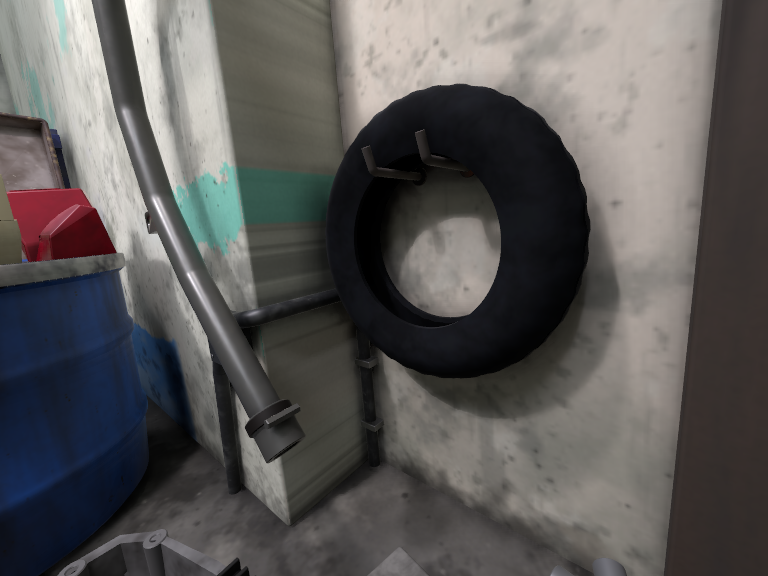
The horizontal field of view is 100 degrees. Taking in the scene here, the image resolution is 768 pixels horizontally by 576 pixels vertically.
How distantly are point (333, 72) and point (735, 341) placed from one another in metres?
0.57

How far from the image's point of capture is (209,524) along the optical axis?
1.657 feet

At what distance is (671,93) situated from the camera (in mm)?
275

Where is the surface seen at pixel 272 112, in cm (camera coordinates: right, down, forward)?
(-14.6, -22.9, 42.3)

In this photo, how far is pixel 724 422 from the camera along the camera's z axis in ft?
0.88

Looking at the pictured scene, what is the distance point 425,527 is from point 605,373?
1.104ft

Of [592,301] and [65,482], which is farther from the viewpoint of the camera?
[65,482]

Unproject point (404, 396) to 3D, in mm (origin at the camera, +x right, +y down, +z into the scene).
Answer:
(34, 182, 543)

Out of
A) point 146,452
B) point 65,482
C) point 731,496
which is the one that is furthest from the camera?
point 146,452

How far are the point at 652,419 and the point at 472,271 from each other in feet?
0.78

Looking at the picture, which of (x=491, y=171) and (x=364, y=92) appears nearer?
(x=491, y=171)

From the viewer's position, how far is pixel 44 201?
1.886 ft

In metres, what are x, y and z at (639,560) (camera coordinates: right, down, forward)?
(0.284, 0.302, 0.360)

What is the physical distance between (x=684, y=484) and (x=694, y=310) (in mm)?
161

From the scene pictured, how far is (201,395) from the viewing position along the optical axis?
628mm

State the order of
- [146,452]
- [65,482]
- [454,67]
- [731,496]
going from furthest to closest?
[146,452]
[65,482]
[454,67]
[731,496]

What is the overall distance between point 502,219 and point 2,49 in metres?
2.52

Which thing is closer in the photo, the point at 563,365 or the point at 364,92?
the point at 563,365

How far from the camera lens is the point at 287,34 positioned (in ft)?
1.42

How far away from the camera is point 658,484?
33.4 cm

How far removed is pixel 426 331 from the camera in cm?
39.4

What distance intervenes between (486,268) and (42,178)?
4.160ft

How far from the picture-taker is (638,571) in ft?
1.19
